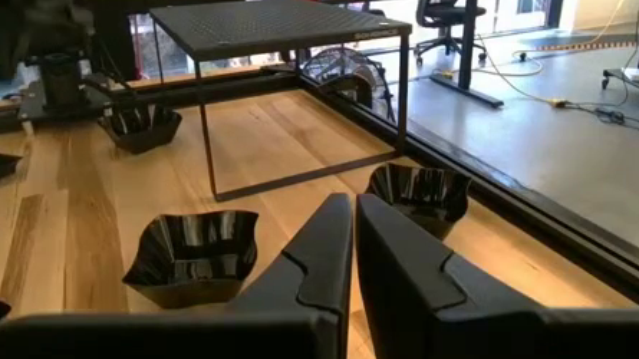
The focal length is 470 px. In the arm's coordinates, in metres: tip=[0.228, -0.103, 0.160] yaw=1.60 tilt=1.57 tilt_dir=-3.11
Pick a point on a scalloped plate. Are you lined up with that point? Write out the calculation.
Scalloped plate: at (194, 259)
Where the gripper would land, going straight down: below the picture
Error right in the picture: about -0.108 m
Error up in the picture: about 0.207 m
Picture right, in the arm's axes = (cos(yaw), sin(yaw)) = (cos(1.60), sin(1.60)) = (-0.029, 1.000)
Picture up, in the arm's axes = (-sin(yaw), cos(yaw)) = (-1.000, -0.029)
Move = error right * picture right + error up * picture up = -0.108 * (-0.029, 1.000) + 0.207 * (-1.000, -0.029) = (-0.204, -0.114) m
New position = tip + move = (0.228, -0.103) + (-0.204, -0.114) = (0.024, -0.217) m
Length of the move = sqrt((-0.204)^2 + (-0.114)^2) = 0.234 m
Lined up (within 0.02 m)? 0.234 >= 0.02, so no
